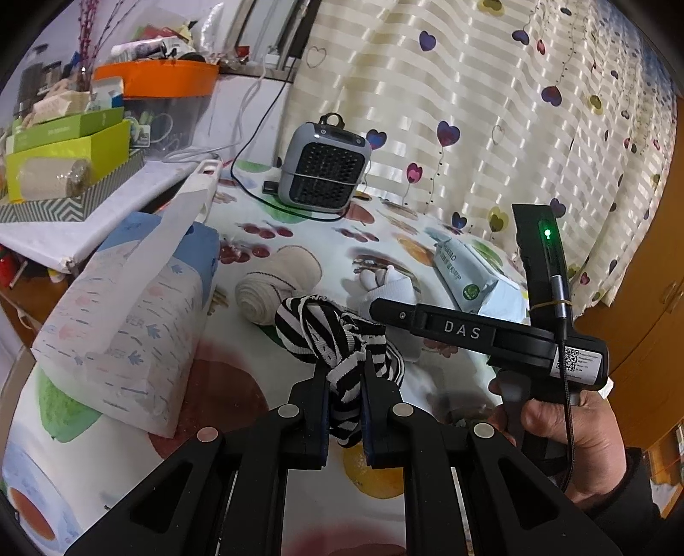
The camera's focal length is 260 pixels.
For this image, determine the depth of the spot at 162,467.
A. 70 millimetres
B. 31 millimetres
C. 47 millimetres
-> C
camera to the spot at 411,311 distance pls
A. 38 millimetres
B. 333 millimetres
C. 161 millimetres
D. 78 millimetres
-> C
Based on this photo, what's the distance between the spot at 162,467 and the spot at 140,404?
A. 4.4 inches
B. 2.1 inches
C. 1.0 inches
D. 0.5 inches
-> B
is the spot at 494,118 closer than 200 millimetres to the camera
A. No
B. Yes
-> A
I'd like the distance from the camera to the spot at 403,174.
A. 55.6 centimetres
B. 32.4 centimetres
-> A
